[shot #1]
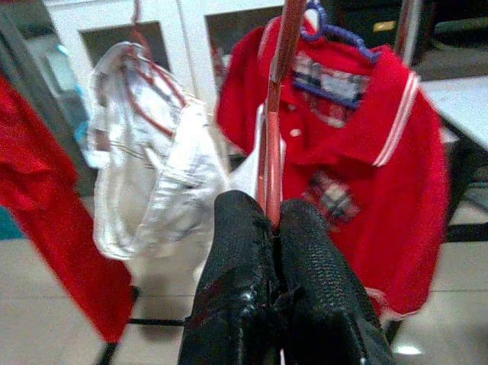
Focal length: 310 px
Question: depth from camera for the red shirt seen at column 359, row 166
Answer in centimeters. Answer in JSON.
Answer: {"result_cm": 39.1}

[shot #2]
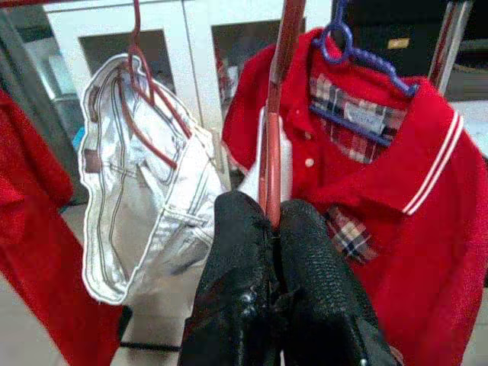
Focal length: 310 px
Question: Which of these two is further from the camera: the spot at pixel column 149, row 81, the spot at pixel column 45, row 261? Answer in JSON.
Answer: {"result": "spot at pixel column 45, row 261"}

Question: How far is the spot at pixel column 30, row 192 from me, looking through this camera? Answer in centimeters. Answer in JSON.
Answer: {"result_cm": 46.5}

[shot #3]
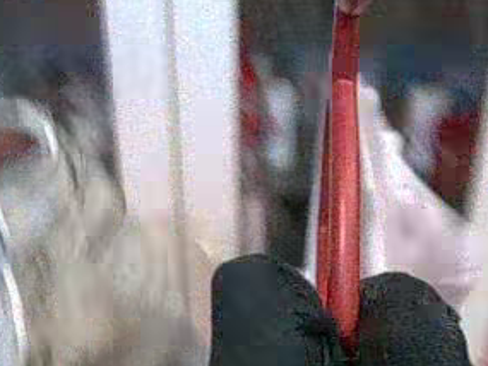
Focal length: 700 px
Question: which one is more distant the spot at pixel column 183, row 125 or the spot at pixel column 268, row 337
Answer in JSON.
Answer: {"result": "spot at pixel column 183, row 125"}

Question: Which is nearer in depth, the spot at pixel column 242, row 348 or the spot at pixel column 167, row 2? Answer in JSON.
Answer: {"result": "spot at pixel column 242, row 348"}

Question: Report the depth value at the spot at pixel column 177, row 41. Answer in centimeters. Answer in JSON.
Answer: {"result_cm": 66.3}

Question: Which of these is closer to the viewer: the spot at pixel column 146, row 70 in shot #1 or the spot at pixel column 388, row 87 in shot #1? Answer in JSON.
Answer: {"result": "spot at pixel column 388, row 87 in shot #1"}

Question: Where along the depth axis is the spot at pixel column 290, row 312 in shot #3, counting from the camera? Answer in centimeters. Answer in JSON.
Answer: {"result_cm": 7.7}

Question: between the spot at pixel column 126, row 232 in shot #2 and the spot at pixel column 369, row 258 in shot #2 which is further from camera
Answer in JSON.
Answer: {"result": "spot at pixel column 126, row 232 in shot #2"}

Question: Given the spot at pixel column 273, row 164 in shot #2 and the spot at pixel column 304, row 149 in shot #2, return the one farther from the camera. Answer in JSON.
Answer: {"result": "spot at pixel column 304, row 149 in shot #2"}

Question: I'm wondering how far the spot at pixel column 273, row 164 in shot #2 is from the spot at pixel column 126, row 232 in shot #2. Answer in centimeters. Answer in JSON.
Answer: {"result_cm": 44.5}

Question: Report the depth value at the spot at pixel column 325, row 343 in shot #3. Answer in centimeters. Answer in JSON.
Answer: {"result_cm": 7.2}

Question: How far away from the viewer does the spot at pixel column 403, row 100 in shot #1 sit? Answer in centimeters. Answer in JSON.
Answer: {"result_cm": 31.9}

